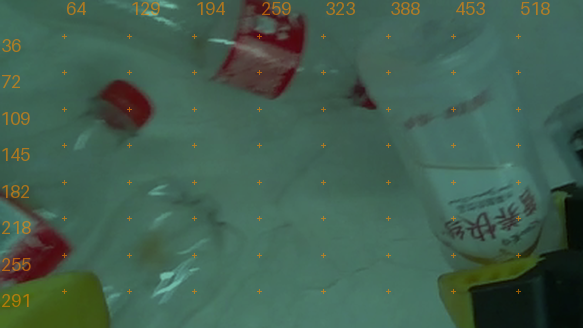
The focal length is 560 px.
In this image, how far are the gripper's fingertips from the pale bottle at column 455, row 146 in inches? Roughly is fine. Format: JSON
{"estimate_in": 7}
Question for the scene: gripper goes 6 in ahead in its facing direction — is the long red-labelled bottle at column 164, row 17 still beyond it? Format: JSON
{"estimate": true}
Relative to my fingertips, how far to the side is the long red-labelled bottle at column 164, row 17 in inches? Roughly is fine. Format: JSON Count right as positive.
{"right_in": -5}
